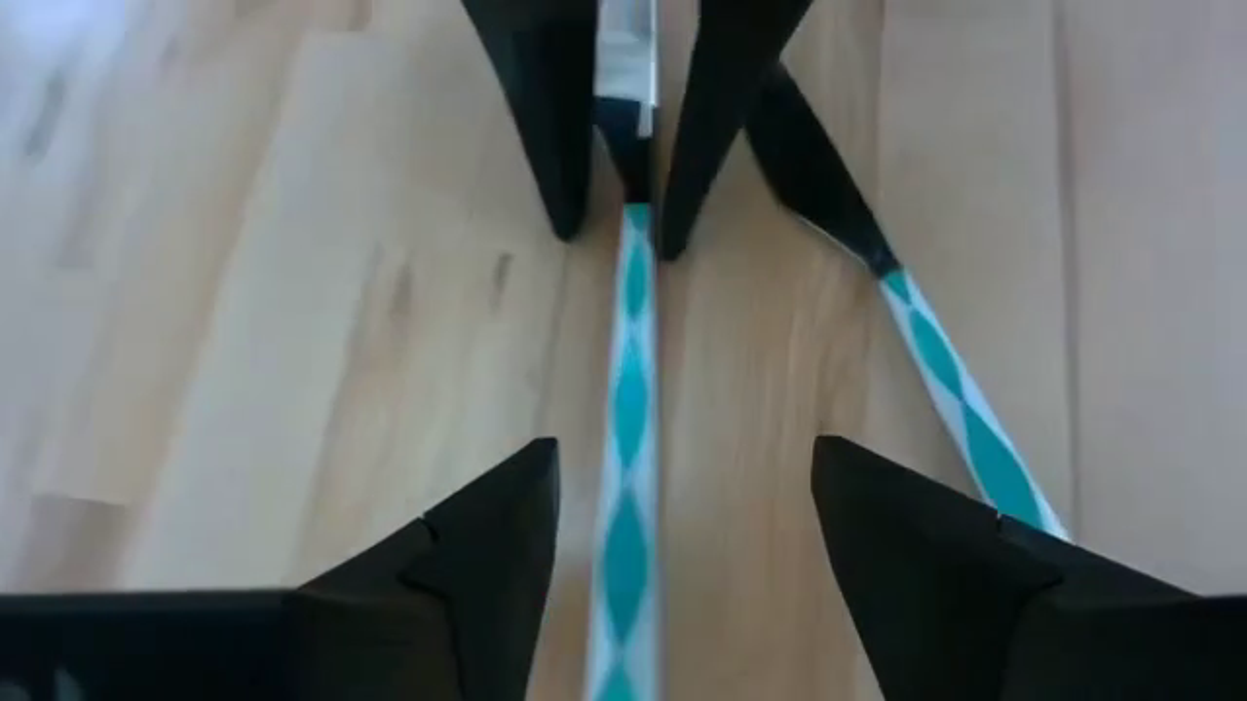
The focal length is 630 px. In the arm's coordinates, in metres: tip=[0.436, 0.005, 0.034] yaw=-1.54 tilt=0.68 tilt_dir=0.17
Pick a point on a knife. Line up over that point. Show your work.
Knife: pixel (815, 191)
Where the gripper would land: (693, 490)
Error right in the picture ≈ 0.033 m
Error up in the picture ≈ 0.073 m
Picture right, in the arm's axes = (cos(yaw), sin(yaw)) = (cos(-1.54), sin(-1.54)) = (0.031, -1.000)
Picture up, in the arm's axes = (-sin(yaw), cos(yaw)) = (1.000, 0.031)
Move = error right * picture right + error up * picture up = 0.033 * (0.031, -1.000) + 0.073 * (1.000, 0.031) = (0.074, -0.031) m
Goal = tip + move = (0.436, 0.005) + (0.074, -0.031) = (0.510, -0.026) m
Length of the move = sqrt(0.074^2 + (-0.031)^2) = 0.080 m
Lined up before the move (within 0.02 m)? 0.080 >= 0.02, so no
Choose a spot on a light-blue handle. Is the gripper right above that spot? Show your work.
Light-blue handle: pixel (1010, 489)
Where the gripper would land: (693, 490)
Error right in the picture ≈ 0.067 m
Error up in the picture ≈ -0.001 m
Picture right, in the arm's axes = (cos(yaw), sin(yaw)) = (cos(-1.54), sin(-1.54)) = (0.031, -1.000)
Picture up, in the arm's axes = (-sin(yaw), cos(yaw)) = (1.000, 0.031)
Move = error right * picture right + error up * picture up = 0.067 * (0.031, -1.000) + (-0.001) * (1.000, 0.031) = (0.001, -0.067) m
Goal = tip + move = (0.436, 0.005) + (0.001, -0.067) = (0.437, -0.062) m
Length of the move = sqrt(0.001^2 + (-0.067)^2) = 0.067 m
Lined up (within 0.02 m)? 0.067 >= 0.02, so no
